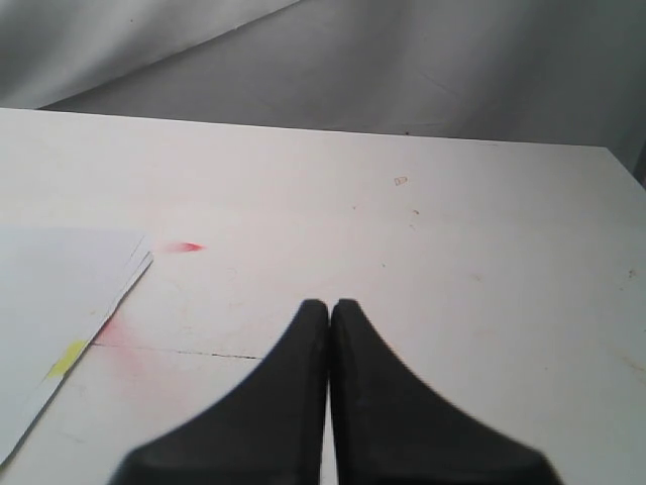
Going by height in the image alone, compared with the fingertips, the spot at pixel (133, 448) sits lower.
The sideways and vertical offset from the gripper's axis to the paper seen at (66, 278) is 200 millimetres left and 105 millimetres down.
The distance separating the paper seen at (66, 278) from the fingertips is 341 millimetres.
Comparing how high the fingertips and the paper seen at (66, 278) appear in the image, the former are lower.
